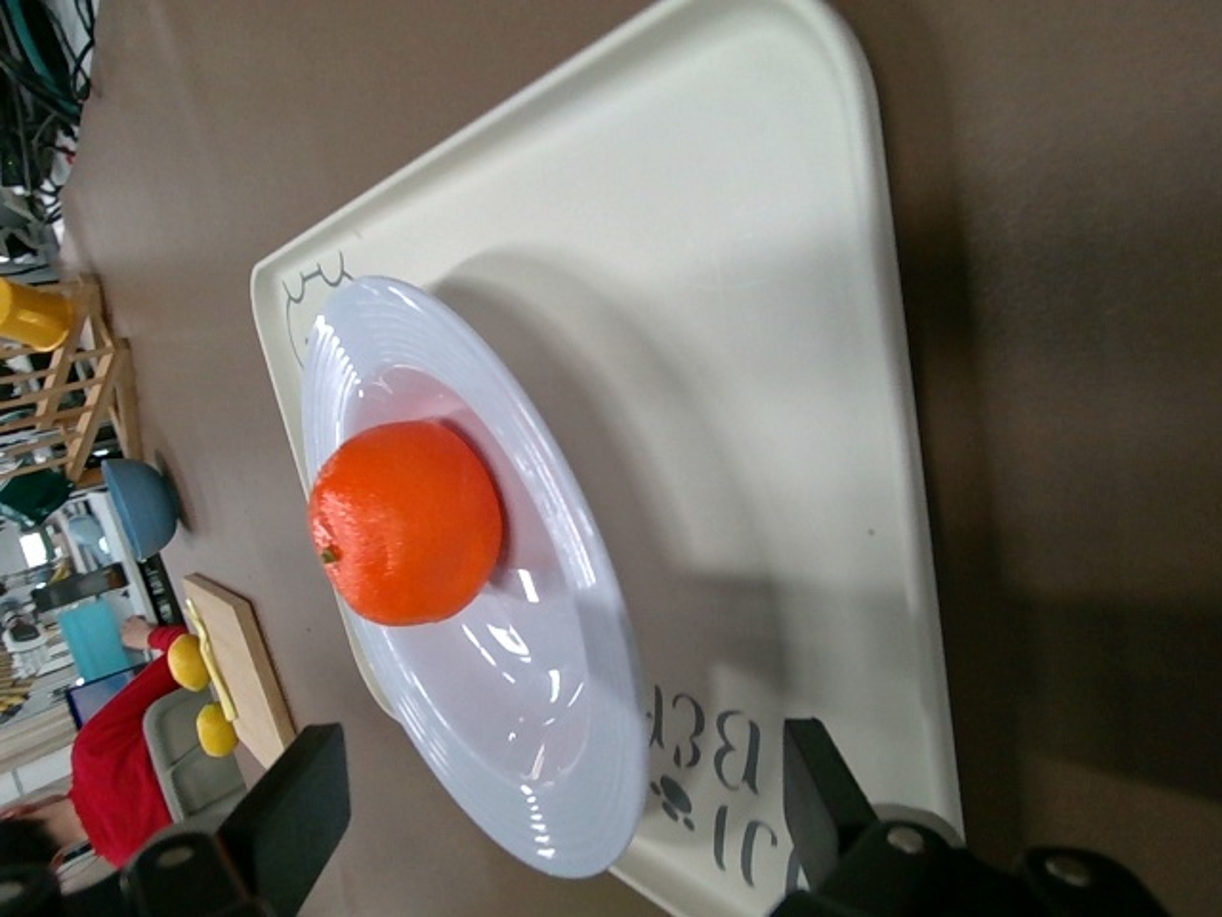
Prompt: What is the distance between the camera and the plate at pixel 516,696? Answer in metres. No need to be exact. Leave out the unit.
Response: 0.32

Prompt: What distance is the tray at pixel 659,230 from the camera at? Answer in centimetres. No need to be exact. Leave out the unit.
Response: 19

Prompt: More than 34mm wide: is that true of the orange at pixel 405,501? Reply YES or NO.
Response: YES

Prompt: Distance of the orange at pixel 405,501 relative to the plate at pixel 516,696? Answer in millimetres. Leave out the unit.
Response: 120

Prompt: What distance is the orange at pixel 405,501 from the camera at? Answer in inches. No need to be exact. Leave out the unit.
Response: 10

